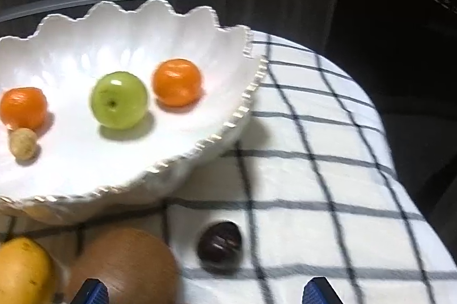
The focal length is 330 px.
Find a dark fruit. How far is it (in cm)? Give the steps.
Position in the image: (219, 247)
Endpoints: (219, 222), (219, 272)
Size in pixels = 272 - 222 = 50 px
True size ≈ 2.9 cm
Distance from the camera = focal length · true size / size in pixels = 330 · 2.9 / 50 = 19.1 cm
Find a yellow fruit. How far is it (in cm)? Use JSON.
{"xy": [12, 293], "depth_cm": 15.0}
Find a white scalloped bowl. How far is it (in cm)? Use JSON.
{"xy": [86, 168], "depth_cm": 24.3}
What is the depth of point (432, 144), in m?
0.47
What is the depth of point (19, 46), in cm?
29.0
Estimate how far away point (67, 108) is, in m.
0.29
